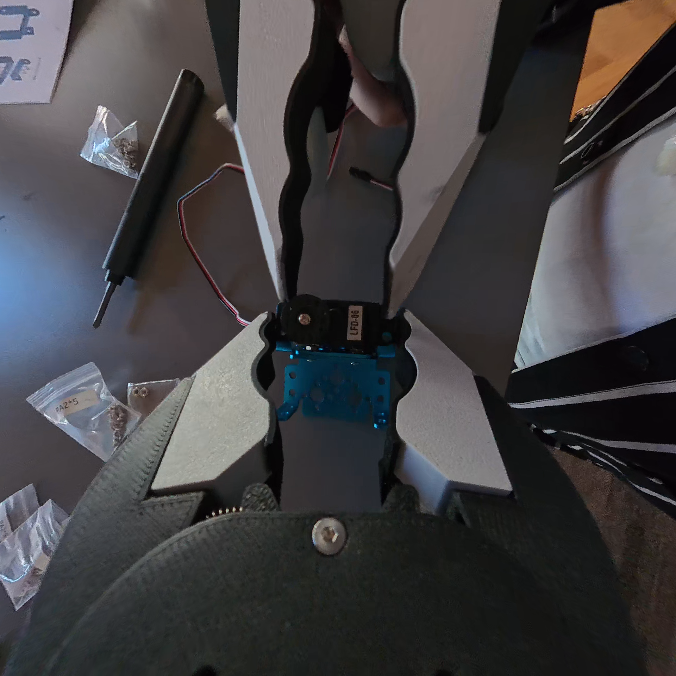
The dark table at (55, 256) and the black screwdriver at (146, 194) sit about 9.3 centimetres from each other.
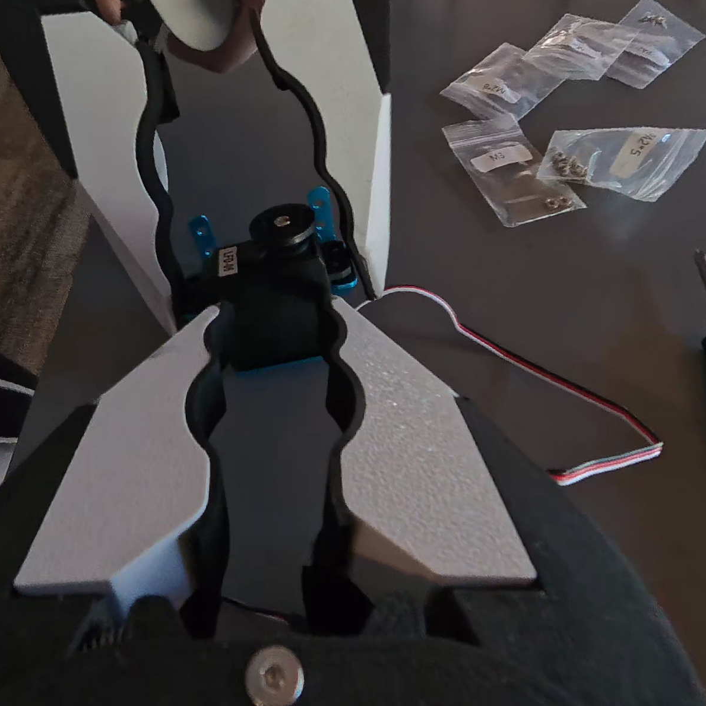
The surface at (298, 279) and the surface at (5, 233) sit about 184.4 centimetres from each other.
